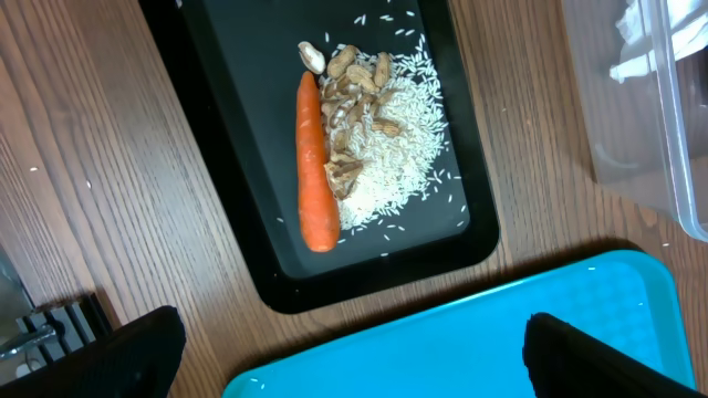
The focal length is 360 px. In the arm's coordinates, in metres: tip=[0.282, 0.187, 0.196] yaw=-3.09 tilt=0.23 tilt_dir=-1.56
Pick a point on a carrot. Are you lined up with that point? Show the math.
Carrot: at (318, 209)
Where the gripper would land: (352, 192)
Offset right in the image: about -0.026 m
Offset up in the image: about -0.013 m
Image right, in the arm's axes = (cos(yaw), sin(yaw)) = (cos(-3.09), sin(-3.09)) = (-0.999, -0.052)
Image up, in the arm's axes = (-sin(yaw), cos(yaw)) = (0.052, -0.999)
Move = offset right * image right + offset up * image up = -0.026 * (-0.999, -0.052) + (-0.013) * (0.052, -0.999) = (0.025, 0.014) m
New position = tip + move = (0.282, 0.187) + (0.025, 0.014) = (0.307, 0.201) m
Distance to move = sqrt(0.025^2 + 0.014^2) = 0.029 m
Lined up (within 0.02 m)? 0.029 >= 0.02, so no
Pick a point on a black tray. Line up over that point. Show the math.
Black tray: at (235, 34)
Where the gripper would land: (352, 192)
Offset right in the image: about -0.088 m
Offset up in the image: about 0.115 m
Image right, in the arm's axes = (cos(yaw), sin(yaw)) = (cos(-3.09), sin(-3.09)) = (-0.999, -0.052)
Image up, in the arm's axes = (-sin(yaw), cos(yaw)) = (0.052, -0.999)
Move = offset right * image right + offset up * image up = -0.088 * (-0.999, -0.052) + 0.115 * (0.052, -0.999) = (0.094, -0.110) m
New position = tip + move = (0.282, 0.187) + (0.094, -0.110) = (0.376, 0.077) m
Distance to move = sqrt(0.094^2 + (-0.110)^2) = 0.145 m
Lined up before the move (within 0.02 m)? 0.145 >= 0.02, so no
